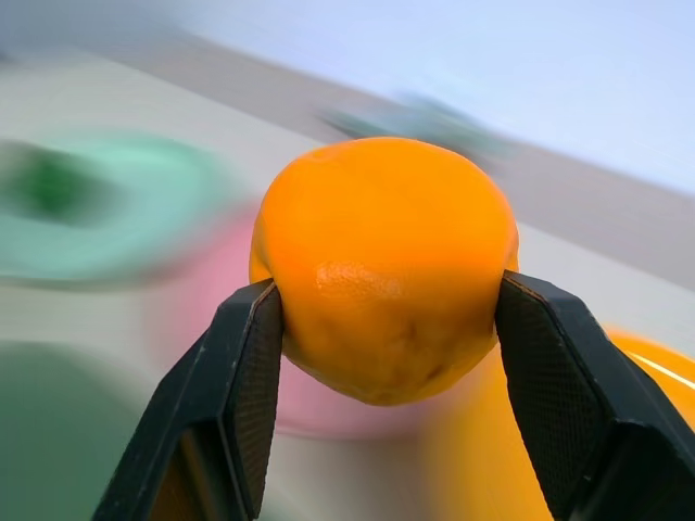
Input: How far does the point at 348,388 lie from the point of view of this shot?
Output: ~9.3cm
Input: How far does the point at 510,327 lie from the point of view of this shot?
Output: ~8.6cm
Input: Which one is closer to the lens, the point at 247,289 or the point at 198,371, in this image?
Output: the point at 198,371
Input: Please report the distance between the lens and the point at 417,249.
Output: ~8.4cm
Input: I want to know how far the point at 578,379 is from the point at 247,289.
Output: ~6.1cm
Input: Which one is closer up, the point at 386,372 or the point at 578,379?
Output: the point at 578,379
